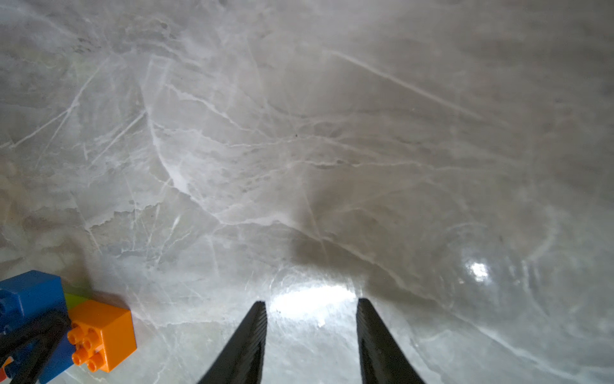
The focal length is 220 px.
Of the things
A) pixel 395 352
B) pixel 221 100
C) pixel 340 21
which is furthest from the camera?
pixel 221 100

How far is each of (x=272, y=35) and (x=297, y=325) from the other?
14.0cm

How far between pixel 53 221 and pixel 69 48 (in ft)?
0.410

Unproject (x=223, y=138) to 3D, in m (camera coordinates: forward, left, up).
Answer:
(0.116, 0.044, 0.026)

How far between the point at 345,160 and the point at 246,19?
3.07 inches

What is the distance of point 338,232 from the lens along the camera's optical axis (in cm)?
10.5

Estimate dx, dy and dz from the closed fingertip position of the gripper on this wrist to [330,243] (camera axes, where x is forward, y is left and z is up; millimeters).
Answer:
(12, -12, 26)

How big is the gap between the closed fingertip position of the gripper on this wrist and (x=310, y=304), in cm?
2.2

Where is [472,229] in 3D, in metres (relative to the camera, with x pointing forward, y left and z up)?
(0.089, -0.069, -0.015)

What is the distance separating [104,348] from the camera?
0.146m

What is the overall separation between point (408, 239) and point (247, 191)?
0.272ft

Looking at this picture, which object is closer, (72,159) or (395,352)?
(395,352)

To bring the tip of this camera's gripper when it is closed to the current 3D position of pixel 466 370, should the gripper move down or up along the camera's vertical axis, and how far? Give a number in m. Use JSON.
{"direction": "down", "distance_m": 0.026}

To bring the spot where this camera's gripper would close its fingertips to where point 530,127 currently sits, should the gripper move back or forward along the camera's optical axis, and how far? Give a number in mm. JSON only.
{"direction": "back", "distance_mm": 17}

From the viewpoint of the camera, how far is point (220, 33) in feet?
0.351

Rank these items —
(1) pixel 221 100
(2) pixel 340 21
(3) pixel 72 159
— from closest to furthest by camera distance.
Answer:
(2) pixel 340 21 < (1) pixel 221 100 < (3) pixel 72 159

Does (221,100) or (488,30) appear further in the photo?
(221,100)

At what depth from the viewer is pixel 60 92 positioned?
147 mm

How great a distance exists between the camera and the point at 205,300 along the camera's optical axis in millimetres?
139

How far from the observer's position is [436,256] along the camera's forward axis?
3.71 inches

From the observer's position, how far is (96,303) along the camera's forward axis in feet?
0.561

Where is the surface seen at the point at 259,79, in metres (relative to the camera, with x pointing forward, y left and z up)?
(0.105, 0.023, 0.051)

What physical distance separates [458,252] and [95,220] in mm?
229

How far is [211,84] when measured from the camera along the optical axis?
0.370ft

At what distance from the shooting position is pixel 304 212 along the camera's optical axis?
0.109 metres

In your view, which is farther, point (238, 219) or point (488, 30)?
point (238, 219)
